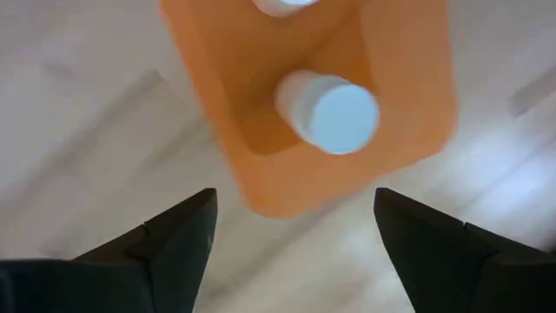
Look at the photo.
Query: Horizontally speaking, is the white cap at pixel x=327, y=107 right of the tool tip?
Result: Yes.
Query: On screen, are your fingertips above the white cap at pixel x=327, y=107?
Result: No.
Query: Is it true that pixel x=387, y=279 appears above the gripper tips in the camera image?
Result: No.
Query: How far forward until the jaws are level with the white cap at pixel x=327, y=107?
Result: 37 mm.
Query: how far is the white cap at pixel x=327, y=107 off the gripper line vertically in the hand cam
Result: Up by 30 mm.
